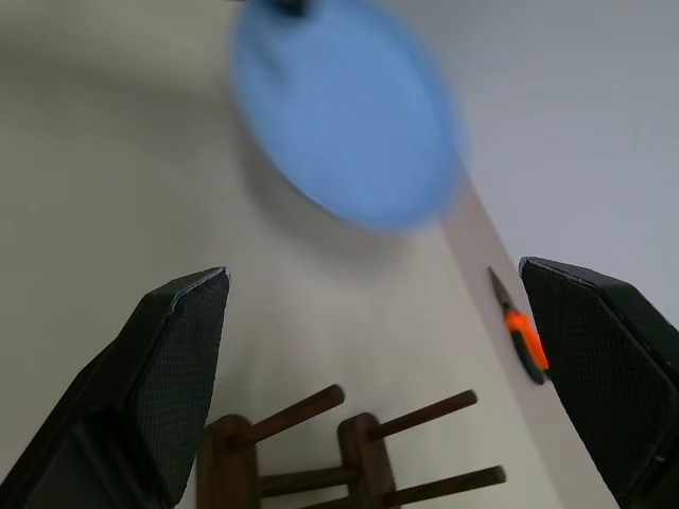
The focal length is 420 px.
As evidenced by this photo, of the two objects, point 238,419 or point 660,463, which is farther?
point 238,419

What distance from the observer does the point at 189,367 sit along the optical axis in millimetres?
77

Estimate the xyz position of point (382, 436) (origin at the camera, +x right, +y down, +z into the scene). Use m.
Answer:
(0.025, 0.095, 0.217)

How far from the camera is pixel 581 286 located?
0.254 feet

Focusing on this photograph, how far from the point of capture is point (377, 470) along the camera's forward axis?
8.36 inches

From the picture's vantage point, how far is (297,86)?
256 mm

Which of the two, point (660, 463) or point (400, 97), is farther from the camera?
point (400, 97)

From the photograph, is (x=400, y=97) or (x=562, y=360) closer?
(x=562, y=360)

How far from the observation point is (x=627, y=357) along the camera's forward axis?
66mm

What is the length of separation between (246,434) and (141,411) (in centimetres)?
12.9

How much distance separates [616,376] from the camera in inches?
2.67

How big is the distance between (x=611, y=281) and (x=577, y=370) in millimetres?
18

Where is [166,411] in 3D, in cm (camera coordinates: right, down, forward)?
(-2.7, 2.6, 6.8)

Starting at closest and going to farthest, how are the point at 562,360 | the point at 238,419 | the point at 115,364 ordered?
the point at 115,364 < the point at 562,360 < the point at 238,419

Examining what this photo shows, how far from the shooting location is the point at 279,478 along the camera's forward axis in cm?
19.4

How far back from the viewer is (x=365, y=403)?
25.0cm

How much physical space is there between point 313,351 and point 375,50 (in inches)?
8.22

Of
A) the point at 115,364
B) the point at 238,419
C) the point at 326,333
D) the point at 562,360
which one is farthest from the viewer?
the point at 326,333

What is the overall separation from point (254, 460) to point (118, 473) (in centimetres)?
13.4

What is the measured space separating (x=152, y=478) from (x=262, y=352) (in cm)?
15.8

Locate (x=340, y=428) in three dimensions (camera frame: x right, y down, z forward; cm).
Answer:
(0.3, 9.5, 22.7)

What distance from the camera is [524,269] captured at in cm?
10.4
